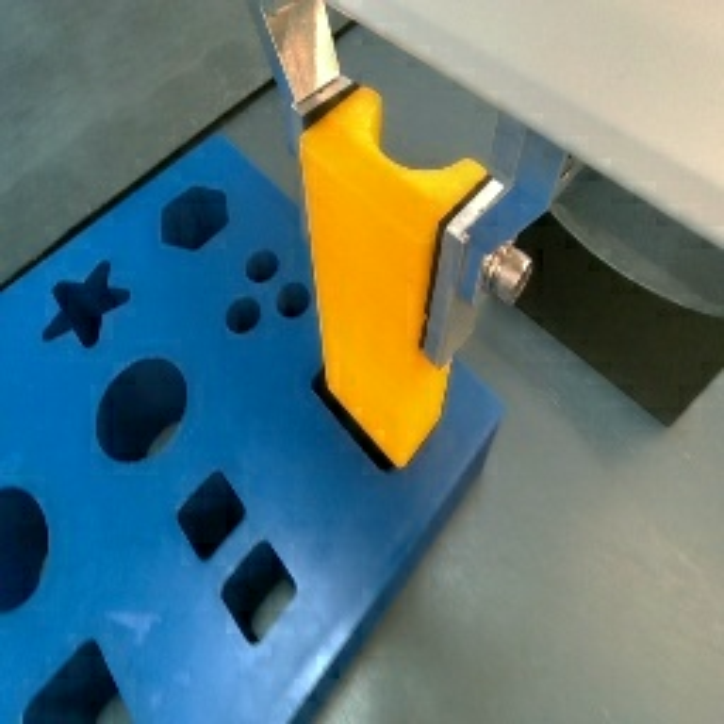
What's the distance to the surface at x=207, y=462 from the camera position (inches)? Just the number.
7.5
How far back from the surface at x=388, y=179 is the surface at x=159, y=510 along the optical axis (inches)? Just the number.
2.7
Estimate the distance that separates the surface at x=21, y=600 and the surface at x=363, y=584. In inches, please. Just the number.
6.2
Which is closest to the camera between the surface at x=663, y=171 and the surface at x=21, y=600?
surface at x=663, y=171
